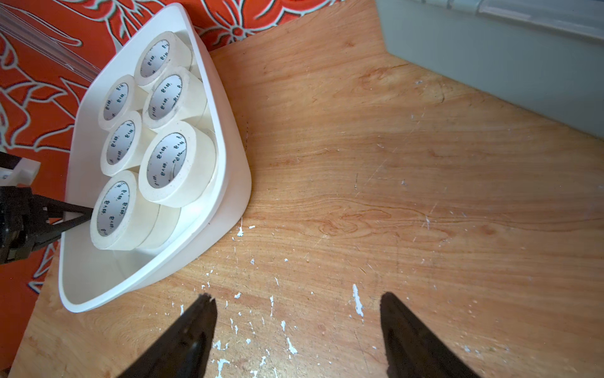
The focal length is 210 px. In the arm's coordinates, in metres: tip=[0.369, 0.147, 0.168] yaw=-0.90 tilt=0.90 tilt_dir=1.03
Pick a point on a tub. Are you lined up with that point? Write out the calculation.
Tub: pixel (235, 183)
Spot straight below the gripper: (355, 285)
Offset right in the picture ≈ -0.116 m
Offset up in the picture ≈ 0.102 m
Picture right, in the arm's axes = (cos(yaw), sin(yaw)) = (cos(-0.90), sin(-0.90)) = (0.622, -0.783)
Picture up, in the arm's axes = (-sin(yaw), cos(yaw)) = (0.783, 0.622)
Move = offset right × picture right + offset up × picture up = -0.116 × (0.622, -0.783) + 0.102 × (0.783, 0.622) = (0.008, 0.154) m
New position = tip + move = (0.369, 0.147) + (0.008, 0.154) = (0.377, 0.301) m
Distance to move = √(0.008² + 0.154²) = 0.154 m
Lined up (within 0.02 m)? 0.154 ≥ 0.02, so no
